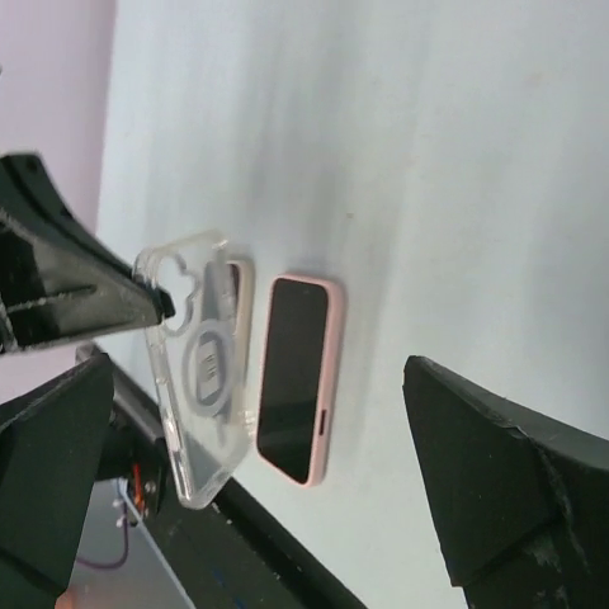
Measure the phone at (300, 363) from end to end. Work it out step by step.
Actual span ≈ 14.9 cm
Edges: (288, 477), (310, 277)
Span in pixels = √((310 - 288)² + (477 - 277)²) = 201 px
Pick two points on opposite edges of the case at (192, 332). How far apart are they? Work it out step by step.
Actual span ≈ 13.6 cm
Edges: (178, 241), (218, 489)
Span in pixels = √((218 - 178)² + (489 - 241)²) = 251 px
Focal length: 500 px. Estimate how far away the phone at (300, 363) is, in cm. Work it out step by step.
Depth = focal length × actual span / span in pixels = 500 × 14.9 / 201 = 37.1 cm
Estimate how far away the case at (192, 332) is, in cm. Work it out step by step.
Depth = focal length × actual span / span in pixels = 500 × 13.6 / 251 = 27.1 cm
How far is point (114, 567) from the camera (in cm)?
71.2
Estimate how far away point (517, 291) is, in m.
0.241
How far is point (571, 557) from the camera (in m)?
0.069
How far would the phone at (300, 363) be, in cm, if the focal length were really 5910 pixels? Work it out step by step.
Depth = focal length × actual span / span in pixels = 5910 × 14.9 / 201 = 438.1 cm
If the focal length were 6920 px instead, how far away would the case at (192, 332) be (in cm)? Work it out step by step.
Depth = focal length × actual span / span in pixels = 6920 × 13.6 / 251 = 374.9 cm
